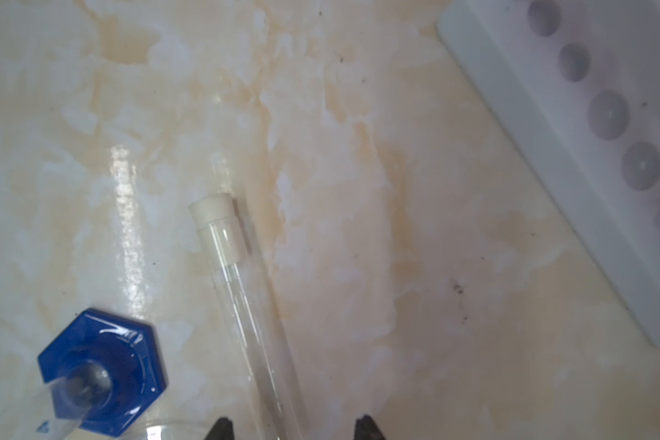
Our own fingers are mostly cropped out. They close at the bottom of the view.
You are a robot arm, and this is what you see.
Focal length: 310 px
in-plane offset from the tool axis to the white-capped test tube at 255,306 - 1 cm left, 2 cm up
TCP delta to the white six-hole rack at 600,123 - 10 cm right, 8 cm up, 5 cm forward
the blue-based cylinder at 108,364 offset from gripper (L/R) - 6 cm left
